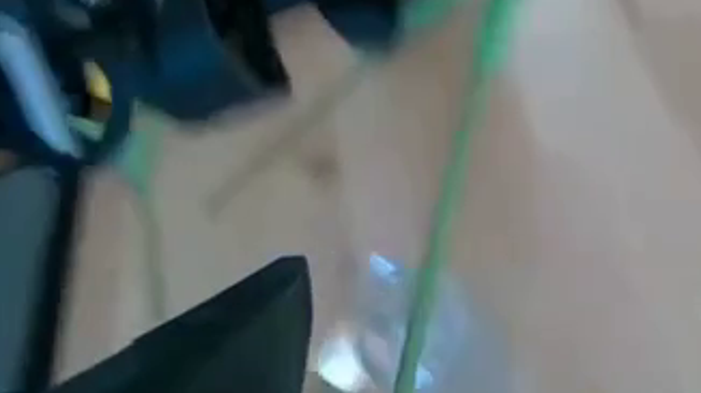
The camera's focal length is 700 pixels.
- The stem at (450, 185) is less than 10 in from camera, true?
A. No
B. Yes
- A.
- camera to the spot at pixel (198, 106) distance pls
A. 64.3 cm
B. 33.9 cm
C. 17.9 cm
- C.
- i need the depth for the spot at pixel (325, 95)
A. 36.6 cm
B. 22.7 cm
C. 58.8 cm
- C.
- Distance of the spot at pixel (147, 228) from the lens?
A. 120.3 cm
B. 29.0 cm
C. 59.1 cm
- C.
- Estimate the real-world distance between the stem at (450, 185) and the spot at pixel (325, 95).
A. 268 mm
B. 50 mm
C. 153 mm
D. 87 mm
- C.
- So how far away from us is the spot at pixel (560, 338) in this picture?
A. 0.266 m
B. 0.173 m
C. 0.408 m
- C.
